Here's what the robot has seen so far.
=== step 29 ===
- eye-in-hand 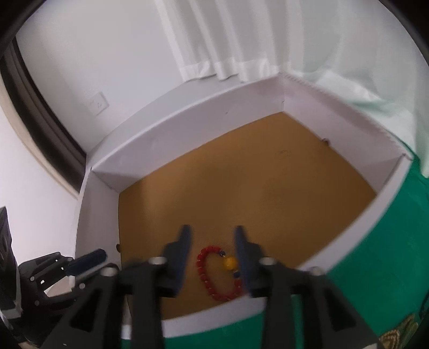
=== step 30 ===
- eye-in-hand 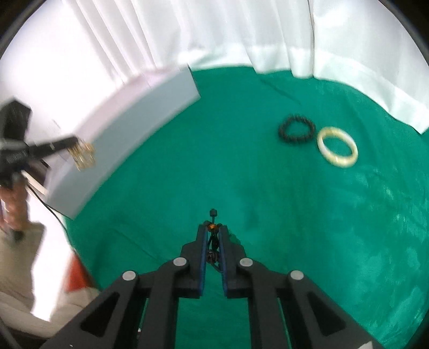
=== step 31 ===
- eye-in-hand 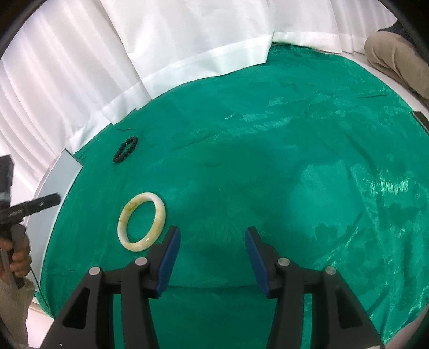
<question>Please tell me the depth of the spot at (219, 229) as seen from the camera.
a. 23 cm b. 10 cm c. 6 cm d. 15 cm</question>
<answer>d.</answer>
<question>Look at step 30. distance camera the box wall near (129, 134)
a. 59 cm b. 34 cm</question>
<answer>b.</answer>
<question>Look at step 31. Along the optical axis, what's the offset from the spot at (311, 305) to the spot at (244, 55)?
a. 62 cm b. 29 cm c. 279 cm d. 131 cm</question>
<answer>b.</answer>
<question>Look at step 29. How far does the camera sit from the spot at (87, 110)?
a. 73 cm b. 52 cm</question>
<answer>b.</answer>
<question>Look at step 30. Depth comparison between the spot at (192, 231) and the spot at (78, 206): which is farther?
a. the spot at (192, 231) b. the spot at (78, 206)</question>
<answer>b.</answer>
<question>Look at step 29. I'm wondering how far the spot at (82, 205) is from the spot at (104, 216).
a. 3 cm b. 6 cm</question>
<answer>b.</answer>
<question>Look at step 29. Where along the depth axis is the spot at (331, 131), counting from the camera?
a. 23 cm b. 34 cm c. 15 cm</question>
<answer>a.</answer>
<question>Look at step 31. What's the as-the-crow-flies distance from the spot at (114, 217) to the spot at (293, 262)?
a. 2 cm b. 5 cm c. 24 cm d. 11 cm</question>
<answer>c.</answer>
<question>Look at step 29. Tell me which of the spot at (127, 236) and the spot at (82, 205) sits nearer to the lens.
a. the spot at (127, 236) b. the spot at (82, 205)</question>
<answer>b.</answer>
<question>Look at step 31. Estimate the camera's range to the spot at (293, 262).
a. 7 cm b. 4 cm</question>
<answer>a.</answer>
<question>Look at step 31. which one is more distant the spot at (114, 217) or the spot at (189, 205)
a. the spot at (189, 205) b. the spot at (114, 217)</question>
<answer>b.</answer>
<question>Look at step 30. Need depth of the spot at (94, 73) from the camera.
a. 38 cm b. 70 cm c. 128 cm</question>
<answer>b.</answer>
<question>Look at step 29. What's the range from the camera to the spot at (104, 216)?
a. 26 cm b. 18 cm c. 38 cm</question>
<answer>a.</answer>
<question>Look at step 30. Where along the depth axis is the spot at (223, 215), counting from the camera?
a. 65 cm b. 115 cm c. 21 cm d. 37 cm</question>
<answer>c.</answer>
